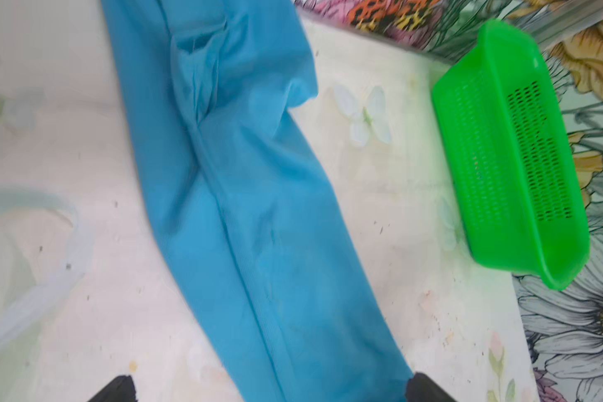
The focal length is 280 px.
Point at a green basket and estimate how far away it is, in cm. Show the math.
Position in the image: (496, 106)
Endpoints: (479, 34), (538, 275)
Span in pixels = √((538 − 479)² + (275 − 34)²) = 248 px
Physical span ≈ 31.6 cm
Depth = focal length × physical span / span in pixels = 280 × 31.6 / 248 = 35.7 cm
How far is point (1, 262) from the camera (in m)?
0.173
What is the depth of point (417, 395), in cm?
9.0
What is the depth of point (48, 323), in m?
0.181
